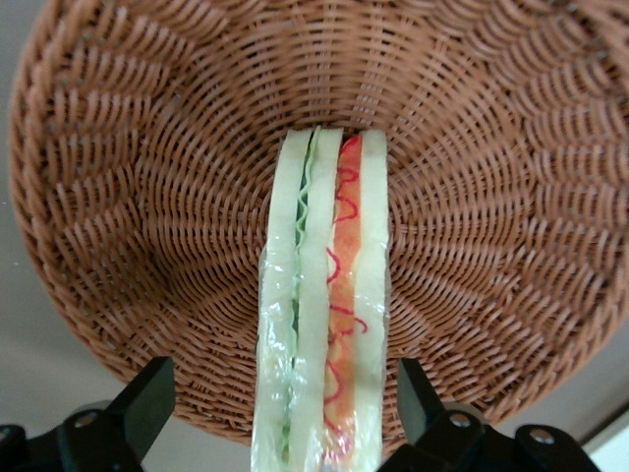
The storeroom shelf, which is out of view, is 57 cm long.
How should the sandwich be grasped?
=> Gently, to avoid crushing it.
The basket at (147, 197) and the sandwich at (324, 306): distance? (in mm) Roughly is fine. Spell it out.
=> one hundred twenty-nine millimetres
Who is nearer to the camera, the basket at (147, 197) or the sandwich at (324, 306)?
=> the sandwich
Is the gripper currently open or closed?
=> The gripper is open.
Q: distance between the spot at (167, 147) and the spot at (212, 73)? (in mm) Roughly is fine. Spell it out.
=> forty-five millimetres
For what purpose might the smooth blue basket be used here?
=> The basket is not smooth and blue; it is brown and woven.
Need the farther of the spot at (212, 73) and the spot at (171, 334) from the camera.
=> the spot at (171, 334)
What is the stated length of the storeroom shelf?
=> The storeroom shelf is stated to be 57 cm long.
